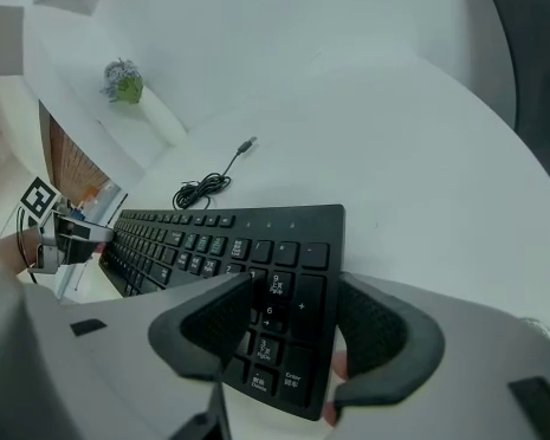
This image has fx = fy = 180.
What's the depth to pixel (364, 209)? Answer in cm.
14 cm

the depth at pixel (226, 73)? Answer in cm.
37 cm

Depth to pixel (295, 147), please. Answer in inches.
8 in

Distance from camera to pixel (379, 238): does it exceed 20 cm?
no

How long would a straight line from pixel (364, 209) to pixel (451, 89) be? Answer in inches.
9 in

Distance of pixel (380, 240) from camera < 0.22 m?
yes

